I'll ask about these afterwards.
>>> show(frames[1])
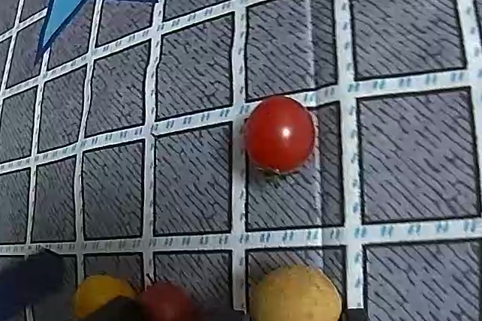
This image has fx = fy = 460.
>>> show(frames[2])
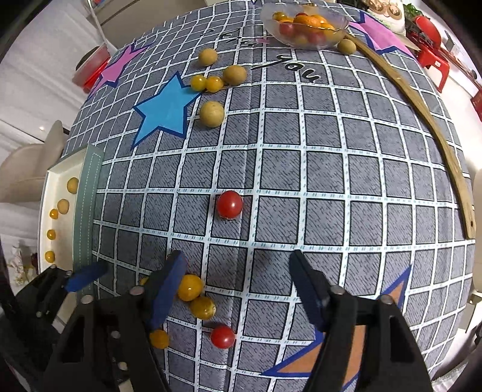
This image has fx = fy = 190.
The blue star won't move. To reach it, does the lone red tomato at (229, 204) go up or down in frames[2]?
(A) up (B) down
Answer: A
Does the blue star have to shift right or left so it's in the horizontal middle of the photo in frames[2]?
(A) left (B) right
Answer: B
